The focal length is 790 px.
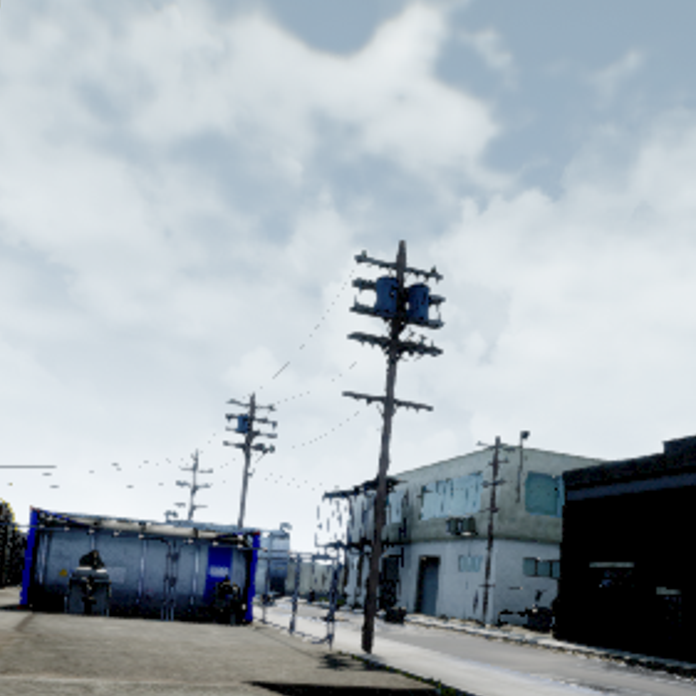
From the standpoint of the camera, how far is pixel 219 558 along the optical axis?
24.4 m

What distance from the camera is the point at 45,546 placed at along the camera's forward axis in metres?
23.0

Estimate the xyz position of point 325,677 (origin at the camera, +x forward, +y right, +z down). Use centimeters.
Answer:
(797, -24, 357)

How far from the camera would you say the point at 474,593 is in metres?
43.2

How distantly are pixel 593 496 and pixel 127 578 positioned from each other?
16784 mm

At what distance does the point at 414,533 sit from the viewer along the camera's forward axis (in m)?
52.5

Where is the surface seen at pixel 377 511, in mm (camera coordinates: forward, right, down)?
(18294, 719, 3987)

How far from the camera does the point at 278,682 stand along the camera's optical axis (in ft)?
23.8

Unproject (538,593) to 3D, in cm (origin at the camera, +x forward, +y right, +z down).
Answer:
(4002, 1017, 1319)

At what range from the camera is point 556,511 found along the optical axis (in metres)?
43.7

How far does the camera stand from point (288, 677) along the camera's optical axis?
7714 mm

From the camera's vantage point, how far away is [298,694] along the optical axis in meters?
7.28

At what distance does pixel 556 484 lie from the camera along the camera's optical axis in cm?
4410
